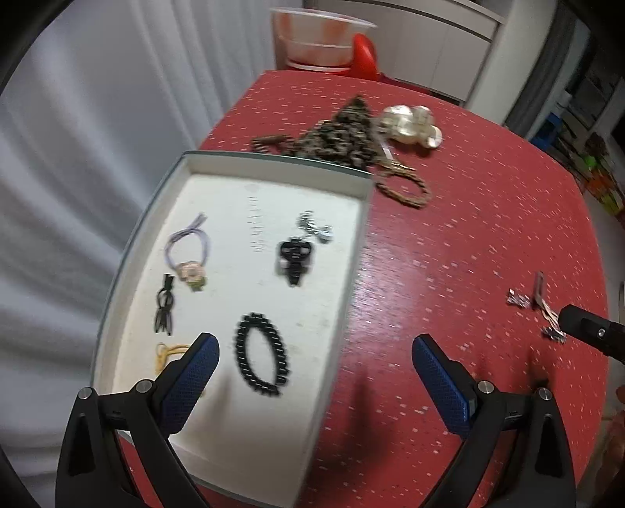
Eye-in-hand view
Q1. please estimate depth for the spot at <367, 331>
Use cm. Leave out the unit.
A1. 19.0

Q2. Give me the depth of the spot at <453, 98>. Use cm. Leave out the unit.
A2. 119.7

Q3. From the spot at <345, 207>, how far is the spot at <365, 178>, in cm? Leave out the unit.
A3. 3.6

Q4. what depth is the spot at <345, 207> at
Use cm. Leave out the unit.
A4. 22.9

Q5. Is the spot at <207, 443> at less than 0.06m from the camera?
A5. No.

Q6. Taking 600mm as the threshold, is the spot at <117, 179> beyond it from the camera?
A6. No.

